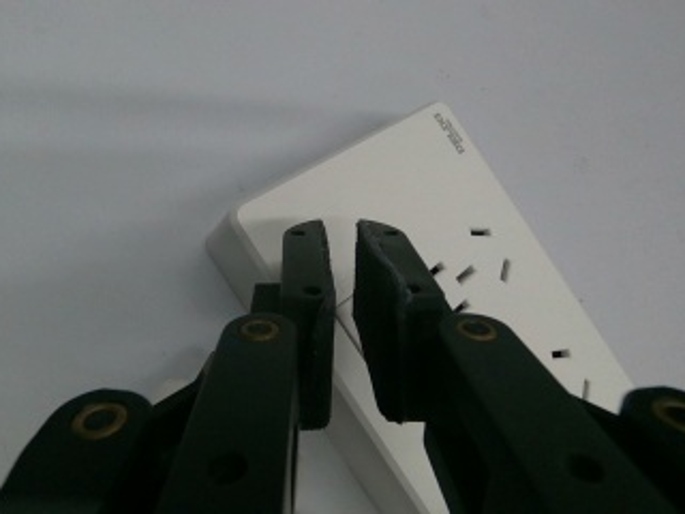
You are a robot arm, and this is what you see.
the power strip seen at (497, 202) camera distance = 15 cm.
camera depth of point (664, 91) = 27 cm.
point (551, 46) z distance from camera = 23 cm.
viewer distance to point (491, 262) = 14 cm.
